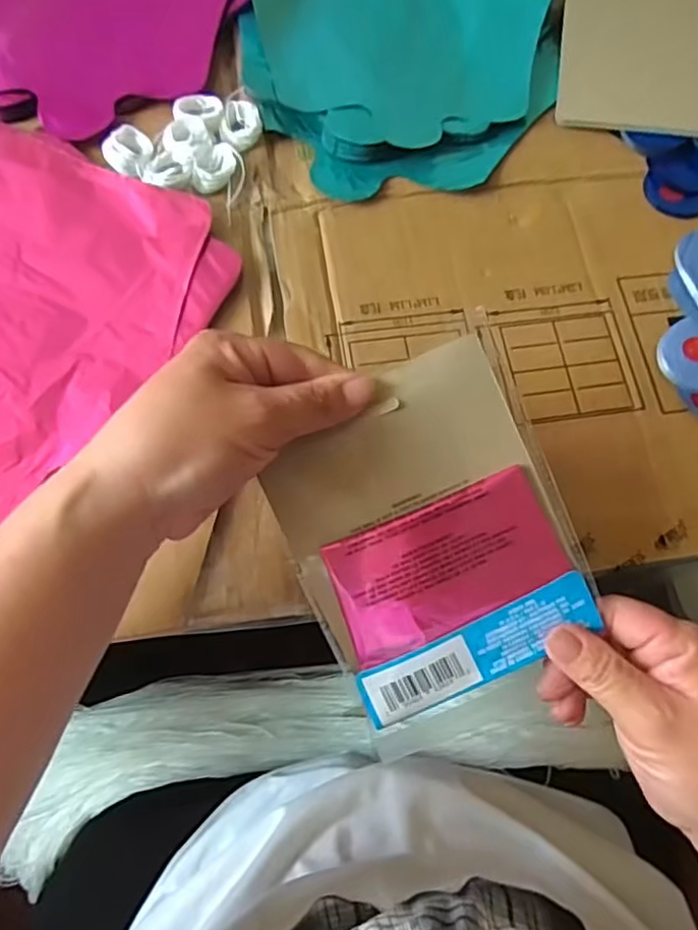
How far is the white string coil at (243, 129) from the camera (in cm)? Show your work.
Opposite edges: (240, 98), (241, 153)
True size ≈ 3.5 cm
Apparent size = √((241 − 240)² + (153 − 98)²) = 55 px
Focal length ≈ 640 px
Distance from the camera = focal length × true size / apparent size = 640 × 3.5 / 55 = 40.7 cm
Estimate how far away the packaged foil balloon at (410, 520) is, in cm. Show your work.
Opposite edges: (392, 368), (530, 672)
True size ≈ 14.8 cm
Apparent size = √((530 − 392)² + (672 − 368)²) = 334 px
Distance from the camera = focal length × true size / apparent size = 640 × 14.8 / 334 = 28.4 cm
